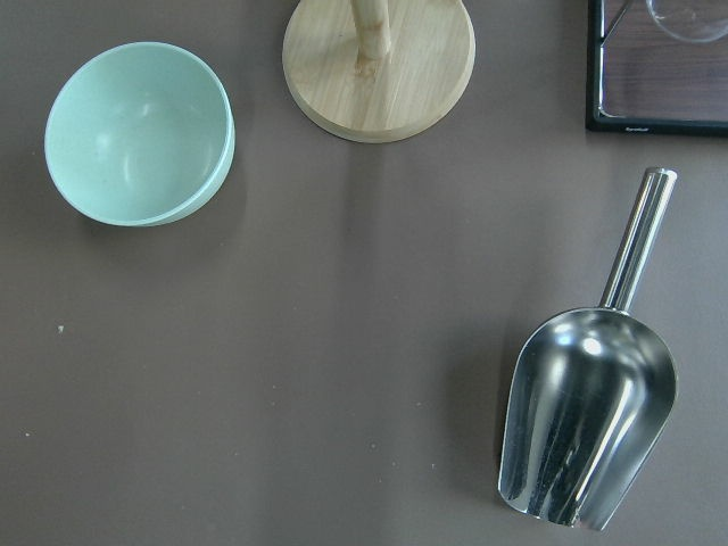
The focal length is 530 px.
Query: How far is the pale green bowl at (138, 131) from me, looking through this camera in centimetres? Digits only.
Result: 41.0
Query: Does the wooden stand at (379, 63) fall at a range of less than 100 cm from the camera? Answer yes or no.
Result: yes
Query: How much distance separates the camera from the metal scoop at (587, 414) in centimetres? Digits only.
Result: 34.2
